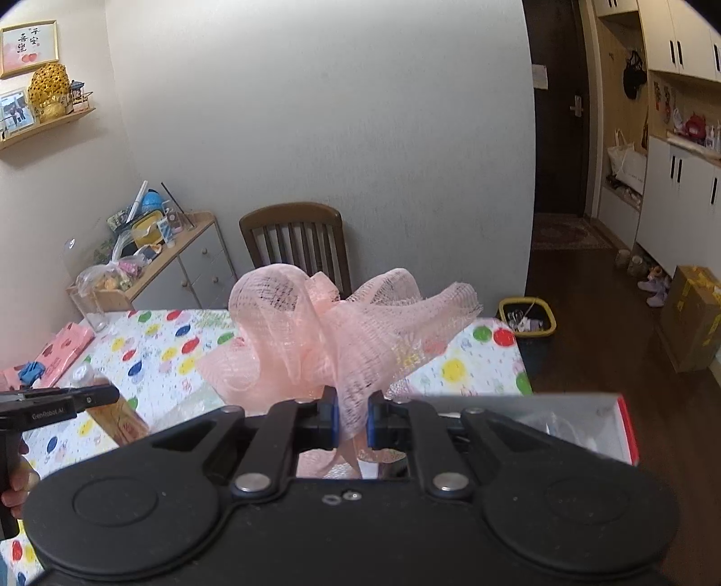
[INFO] red-edged box pixel: (623, 428)
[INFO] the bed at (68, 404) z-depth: no bed in view
[INFO] camera proximity the spot at pixel (548, 249) vs the spot at pixel (221, 234): the spot at pixel (221, 234)
[INFO] the spot at pixel (384, 213) z distance from camera: 48 inches
